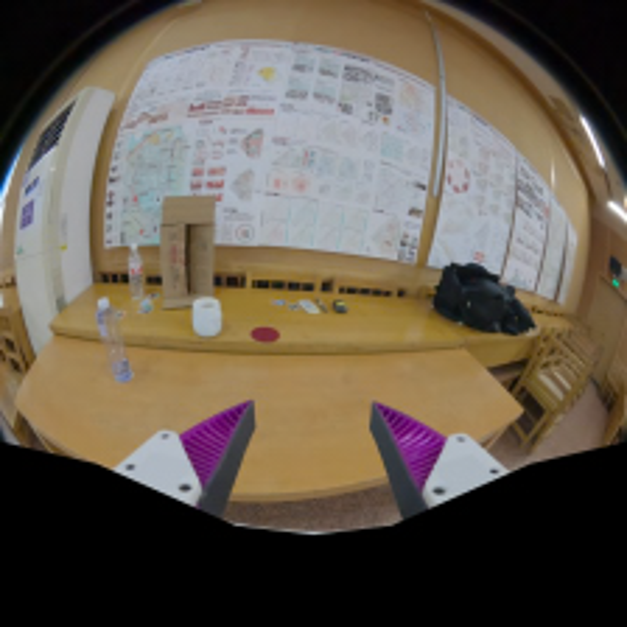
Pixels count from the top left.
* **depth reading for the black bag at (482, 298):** 96.4 centimetres
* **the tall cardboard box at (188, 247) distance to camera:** 85.6 centimetres
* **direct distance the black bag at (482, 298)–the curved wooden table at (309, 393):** 93.1 centimetres
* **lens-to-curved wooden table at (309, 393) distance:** 62.0 centimetres
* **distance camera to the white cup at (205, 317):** 65.0 centimetres
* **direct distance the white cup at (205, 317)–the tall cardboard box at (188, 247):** 38.8 centimetres
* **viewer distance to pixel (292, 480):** 38.5 centimetres
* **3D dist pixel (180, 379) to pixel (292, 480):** 39.2 centimetres
